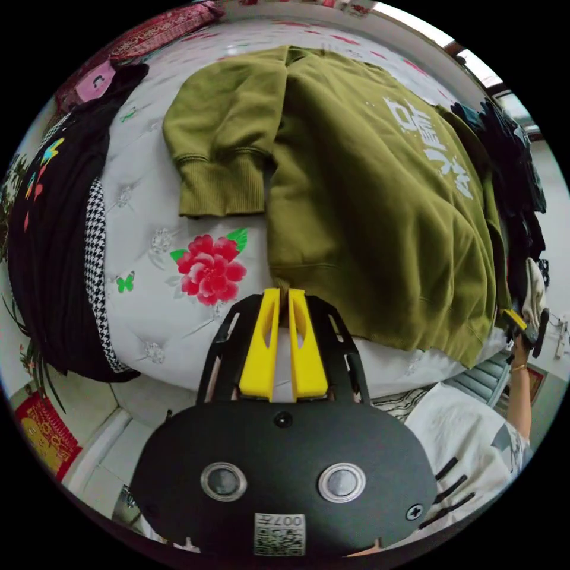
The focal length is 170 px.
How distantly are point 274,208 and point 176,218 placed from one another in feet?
0.426

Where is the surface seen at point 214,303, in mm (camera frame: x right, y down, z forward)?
(-88, 16, 191)

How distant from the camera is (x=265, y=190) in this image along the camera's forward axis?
0.593 feet

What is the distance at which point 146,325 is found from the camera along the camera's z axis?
7.06 inches

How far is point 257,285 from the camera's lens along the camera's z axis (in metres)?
0.196

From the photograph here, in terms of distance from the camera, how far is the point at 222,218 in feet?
0.612

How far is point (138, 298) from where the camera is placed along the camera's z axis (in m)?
0.176

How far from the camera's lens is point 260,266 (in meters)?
0.195

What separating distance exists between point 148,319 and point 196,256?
11.4 centimetres

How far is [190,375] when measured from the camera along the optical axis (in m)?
0.195

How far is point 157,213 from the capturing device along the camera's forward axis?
0.567 feet

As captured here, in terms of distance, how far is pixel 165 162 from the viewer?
165 millimetres

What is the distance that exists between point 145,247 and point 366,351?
0.339 metres

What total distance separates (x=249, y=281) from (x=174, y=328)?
0.120 meters

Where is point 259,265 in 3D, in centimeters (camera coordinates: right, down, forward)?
(-3.3, -2.9, 19.5)

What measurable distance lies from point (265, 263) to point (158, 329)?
171 millimetres

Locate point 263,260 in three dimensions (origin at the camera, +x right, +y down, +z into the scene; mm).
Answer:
(-28, -35, 195)

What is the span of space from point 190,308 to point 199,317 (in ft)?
0.051
